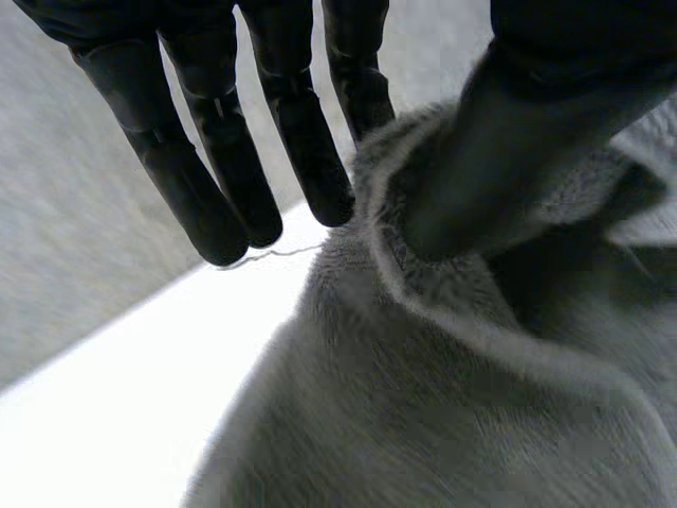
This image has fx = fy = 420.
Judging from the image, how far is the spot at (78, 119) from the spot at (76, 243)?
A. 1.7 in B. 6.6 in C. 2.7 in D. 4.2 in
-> B. 6.6 in
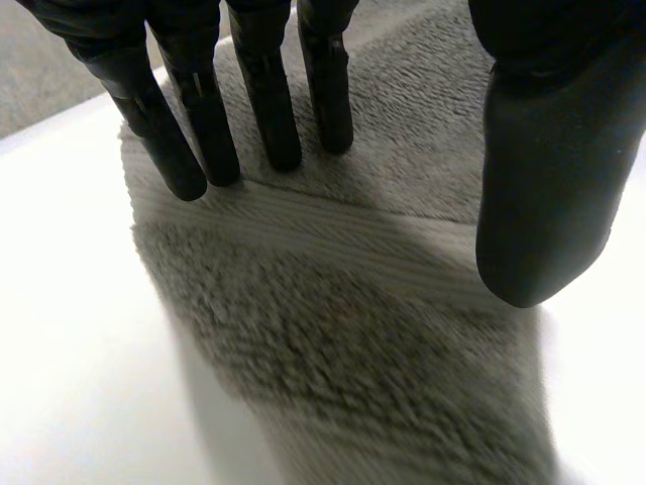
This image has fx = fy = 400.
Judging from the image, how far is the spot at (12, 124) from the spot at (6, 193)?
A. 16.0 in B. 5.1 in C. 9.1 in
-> A. 16.0 in
